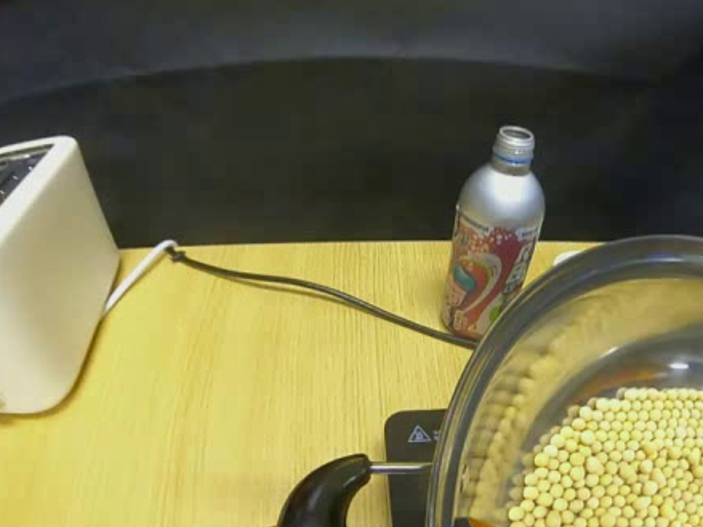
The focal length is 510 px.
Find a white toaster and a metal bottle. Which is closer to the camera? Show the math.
White toaster: at (0, 273), depth ≈ 25.4 cm
Metal bottle: at (495, 236), depth ≈ 32.9 cm
Compare the depths: 25.4 < 32.9
Closer to the camera: white toaster
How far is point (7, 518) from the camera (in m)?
0.259
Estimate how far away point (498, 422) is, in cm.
18.6
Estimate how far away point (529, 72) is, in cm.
47.8
